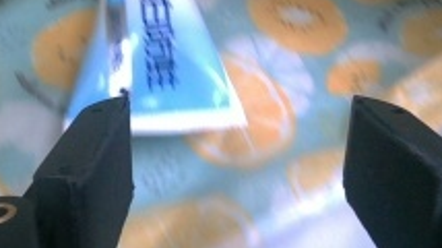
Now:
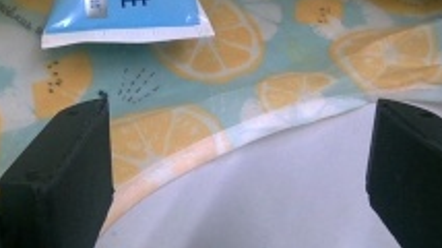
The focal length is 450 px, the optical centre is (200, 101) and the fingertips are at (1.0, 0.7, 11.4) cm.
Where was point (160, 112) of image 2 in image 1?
[186, 208]
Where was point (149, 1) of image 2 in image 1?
[178, 84]
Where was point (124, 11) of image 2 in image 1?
[152, 93]
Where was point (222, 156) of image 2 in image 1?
out of view
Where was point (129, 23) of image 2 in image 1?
[156, 109]
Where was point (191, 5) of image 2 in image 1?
[221, 85]
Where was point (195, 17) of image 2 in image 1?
[223, 97]
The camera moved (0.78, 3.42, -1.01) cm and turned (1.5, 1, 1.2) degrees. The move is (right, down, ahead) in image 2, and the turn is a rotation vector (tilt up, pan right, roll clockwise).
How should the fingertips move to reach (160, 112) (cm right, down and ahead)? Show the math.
Same point in image 1: (186, 208)
Lens distortion: small
With the camera's turn undone = (186, 208) rotated by (-1.5, -1, -1.2) degrees = (180, 221)
Parallax in y = 221 − 112 = 109 px
Pixels from centre = 221 − 101 = 120 px
Depth = (focal length × move down − pixels from centre × move ahead) / parallax = (450 × 3.42 − 120 × (-1.01)) / 109 = (1539 − (-121.2)) / 109 = 1660.2 / 109 = 15.2 cm
Right of the camera = (x − centre x) × depth / focal length = (160 − 200) × 15.2 / 450 = -1.4 cm
Down from the camera = (y − centre y) × depth / focal length = (112 − 101) × 15.2 / 450 = 0.4 cm
From the fingertips = (right, down, depth) − fingertips = (-1.4, 0.4, 15.2) − (1.0, 0.7, 11.4) = (-2.4, -0.3, 3.8) cm
Between the fingers? no
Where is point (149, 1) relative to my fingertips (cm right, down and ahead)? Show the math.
Same point in image 1: (178, 84)
Lens distortion: small
With the camera's turn undone = (178, 84) rotated by (-1.5, -1, -1.2) degrees = (170, 96)
Parallax in y = 96 − 1 = 95 px
Pixels from centre = 96 − 101 = -5 px
Depth = (focal length × move down − pixels from centre × move ahead) / parallax = (450 × 3.42 − (-5) × (-1.01)) / 95 = (1539 − 5.05) / 95 = 1533.95 / 95 = 16.1 cm
Right of the camera = (x − centre x) × depth / focal length = (149 − 200) × 16.1 / 450 = -1.8 cm
Down from the camera = (y − centre y) × depth / focal length = (1 − 101) × 16.1 / 450 = -3.6 cm
From the fingertips = (right, down, depth) − fingertips = (-1.8, -3.6, 16.1) − (1.0, 0.7, 11.4) = (-2.8, -4.3, 4.7) cm
Between the fingers? no
